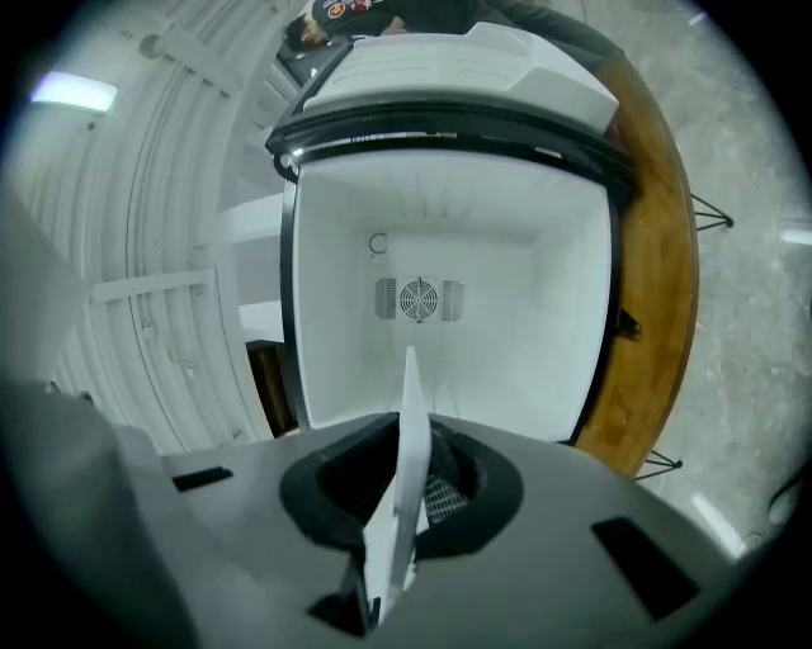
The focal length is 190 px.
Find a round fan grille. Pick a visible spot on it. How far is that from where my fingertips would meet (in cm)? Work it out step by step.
Where the fingertips would meet: pixel (392, 413), depth: about 10.7 cm
Round fan grille: pixel (416, 299), depth: about 42.2 cm
Forward = object depth - fingertip depth = 42.2 - 10.7 = 31.5 cm
Right of the fingertips: about 3.4 cm
Down from the fingertips: about -10.5 cm
Straight-line distance = sqrt(forward^2 + right^2 + down^2) = sqrt(31.5^2 + 3.4^2 + (-10.5)^2) = 33.4 cm
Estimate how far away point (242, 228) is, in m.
1.038
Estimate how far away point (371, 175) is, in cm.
21.9
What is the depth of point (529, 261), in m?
0.372
